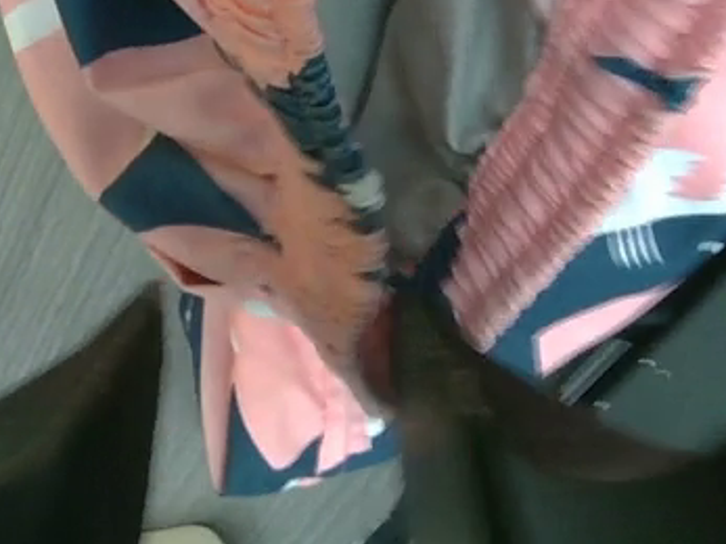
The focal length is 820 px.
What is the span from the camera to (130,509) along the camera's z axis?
0.319ft

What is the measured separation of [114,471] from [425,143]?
0.096 metres

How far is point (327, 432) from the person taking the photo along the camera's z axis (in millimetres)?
263

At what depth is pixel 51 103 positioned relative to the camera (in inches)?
6.12

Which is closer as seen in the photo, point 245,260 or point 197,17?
point 197,17

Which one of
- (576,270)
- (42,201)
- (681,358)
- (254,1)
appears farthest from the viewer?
(681,358)

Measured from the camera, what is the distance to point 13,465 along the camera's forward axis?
0.068 m

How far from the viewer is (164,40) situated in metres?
0.138

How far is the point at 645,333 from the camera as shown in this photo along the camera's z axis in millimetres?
284

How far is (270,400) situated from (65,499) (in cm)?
18.8

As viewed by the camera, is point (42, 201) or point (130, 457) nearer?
point (130, 457)

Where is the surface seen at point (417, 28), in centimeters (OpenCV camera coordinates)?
(1.1, -4.8, 16.1)

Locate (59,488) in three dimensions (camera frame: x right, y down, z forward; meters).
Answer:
(-0.024, 0.017, 0.066)

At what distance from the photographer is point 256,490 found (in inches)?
10.45

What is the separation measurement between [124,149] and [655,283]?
15.3cm

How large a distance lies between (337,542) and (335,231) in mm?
237

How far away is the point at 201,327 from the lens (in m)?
0.257

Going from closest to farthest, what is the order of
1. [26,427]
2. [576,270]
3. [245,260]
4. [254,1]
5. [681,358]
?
[26,427] → [254,1] → [245,260] → [576,270] → [681,358]

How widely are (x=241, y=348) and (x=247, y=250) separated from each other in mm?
107

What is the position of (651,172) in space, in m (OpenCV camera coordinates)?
(0.076, -0.027, 0.220)

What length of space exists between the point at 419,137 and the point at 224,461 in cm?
13.9

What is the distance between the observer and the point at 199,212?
0.498 ft

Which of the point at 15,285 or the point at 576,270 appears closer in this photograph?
the point at 576,270
